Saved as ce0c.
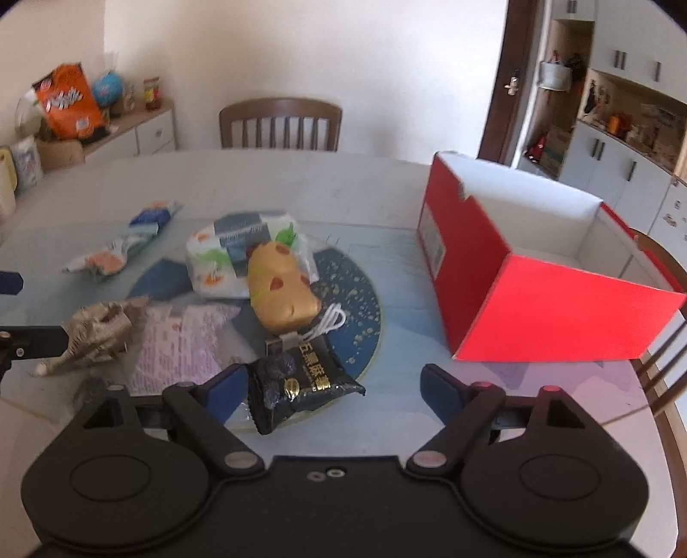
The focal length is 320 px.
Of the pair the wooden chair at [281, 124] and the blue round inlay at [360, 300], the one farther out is the wooden chair.
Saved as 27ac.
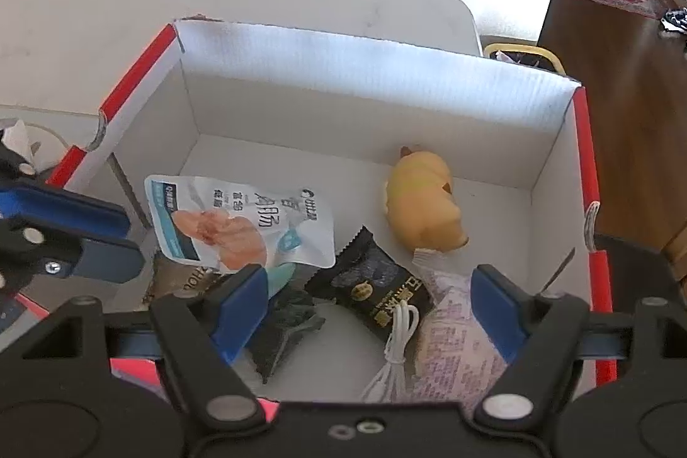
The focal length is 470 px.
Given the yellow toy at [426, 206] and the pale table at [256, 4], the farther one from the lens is the pale table.
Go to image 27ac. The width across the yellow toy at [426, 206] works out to 4 centimetres.
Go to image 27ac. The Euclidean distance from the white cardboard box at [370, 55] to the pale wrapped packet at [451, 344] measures 18 centimetres.
